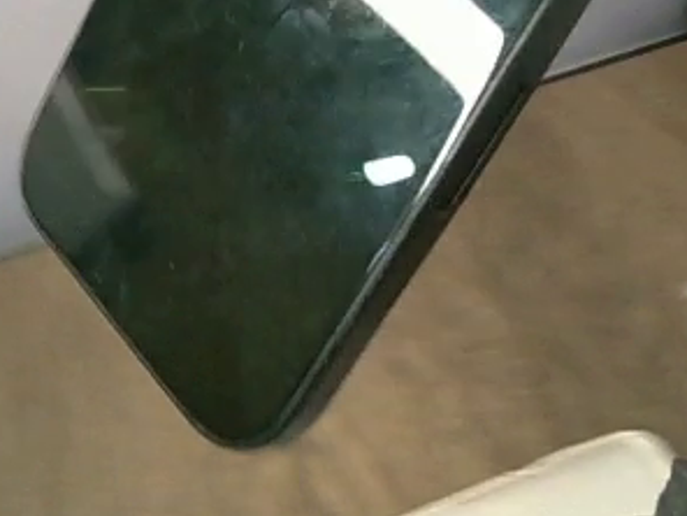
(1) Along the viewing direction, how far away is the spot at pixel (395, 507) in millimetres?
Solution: 471
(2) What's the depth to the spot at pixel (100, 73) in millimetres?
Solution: 132
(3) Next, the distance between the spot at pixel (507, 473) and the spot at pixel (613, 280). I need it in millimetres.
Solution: 145
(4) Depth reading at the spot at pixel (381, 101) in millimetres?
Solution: 104
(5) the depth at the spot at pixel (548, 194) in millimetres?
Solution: 606
